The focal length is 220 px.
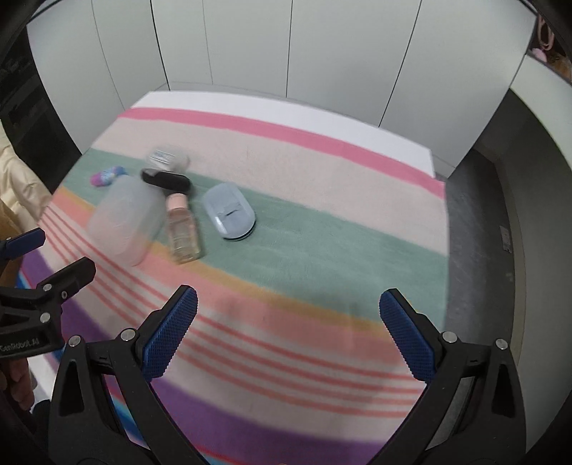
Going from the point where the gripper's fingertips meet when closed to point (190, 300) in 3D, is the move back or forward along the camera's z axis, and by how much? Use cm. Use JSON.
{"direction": "back", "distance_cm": 2.9}

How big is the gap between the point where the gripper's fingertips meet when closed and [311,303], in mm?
48

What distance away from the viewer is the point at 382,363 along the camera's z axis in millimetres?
142

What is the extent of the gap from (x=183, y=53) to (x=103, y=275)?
1.32 metres

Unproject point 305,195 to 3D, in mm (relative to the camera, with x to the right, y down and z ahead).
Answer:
(19, -29, 214)

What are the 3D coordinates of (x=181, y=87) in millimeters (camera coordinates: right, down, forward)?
(-689, -900, 1108)

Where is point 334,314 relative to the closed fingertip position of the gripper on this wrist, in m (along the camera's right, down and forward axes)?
(0.036, 0.034, 0.033)

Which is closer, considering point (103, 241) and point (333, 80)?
point (103, 241)

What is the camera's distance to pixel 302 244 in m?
0.19

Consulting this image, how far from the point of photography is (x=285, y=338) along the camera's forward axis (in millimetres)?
152

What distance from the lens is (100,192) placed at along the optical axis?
0.21 m

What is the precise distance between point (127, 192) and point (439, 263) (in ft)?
1.08

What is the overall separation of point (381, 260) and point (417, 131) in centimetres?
88.9

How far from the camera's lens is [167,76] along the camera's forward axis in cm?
104.9

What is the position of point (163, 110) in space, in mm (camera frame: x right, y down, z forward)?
(-203, -190, 287)

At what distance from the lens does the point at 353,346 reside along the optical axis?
0.15 m

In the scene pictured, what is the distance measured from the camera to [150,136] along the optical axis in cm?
25.5

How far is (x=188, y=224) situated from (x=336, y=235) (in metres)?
0.13

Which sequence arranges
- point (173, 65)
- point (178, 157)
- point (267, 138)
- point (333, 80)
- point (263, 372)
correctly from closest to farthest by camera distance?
1. point (263, 372)
2. point (178, 157)
3. point (267, 138)
4. point (333, 80)
5. point (173, 65)

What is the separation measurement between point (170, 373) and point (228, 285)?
0.09 metres

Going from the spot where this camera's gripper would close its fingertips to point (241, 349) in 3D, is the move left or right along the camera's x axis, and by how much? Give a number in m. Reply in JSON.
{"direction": "left", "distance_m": 0.035}

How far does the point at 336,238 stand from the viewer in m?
0.19

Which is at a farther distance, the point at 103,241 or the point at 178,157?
the point at 178,157

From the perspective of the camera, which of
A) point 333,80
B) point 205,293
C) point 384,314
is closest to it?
point 384,314

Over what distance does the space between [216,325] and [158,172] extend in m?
0.15

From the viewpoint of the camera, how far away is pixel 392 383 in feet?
0.43

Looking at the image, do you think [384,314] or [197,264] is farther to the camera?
[197,264]
